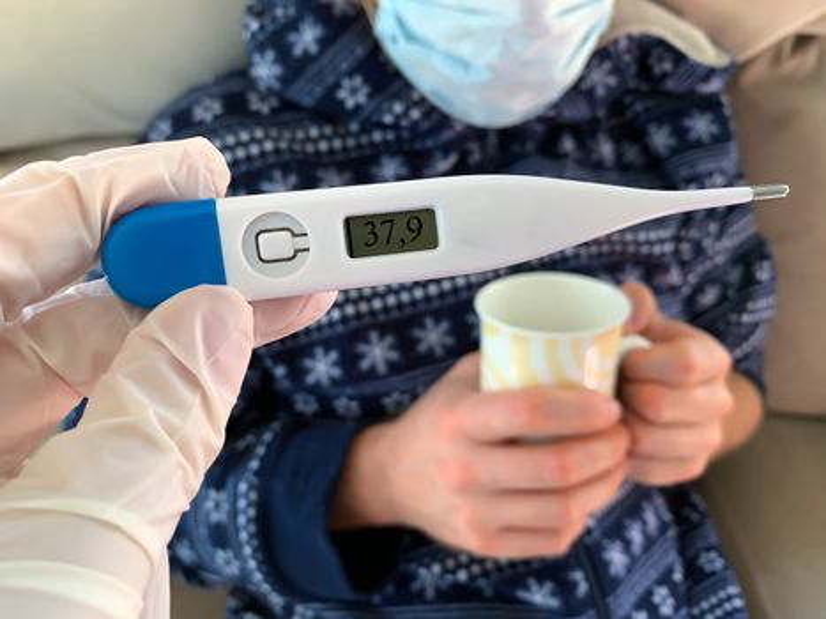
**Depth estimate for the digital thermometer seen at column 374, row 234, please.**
28.1 cm

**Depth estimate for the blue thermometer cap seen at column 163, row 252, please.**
28.0 cm

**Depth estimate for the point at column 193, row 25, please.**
41.6 cm

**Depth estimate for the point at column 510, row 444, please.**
38.5 cm

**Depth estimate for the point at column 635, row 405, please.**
40.5 cm

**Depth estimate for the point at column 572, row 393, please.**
36.1 cm

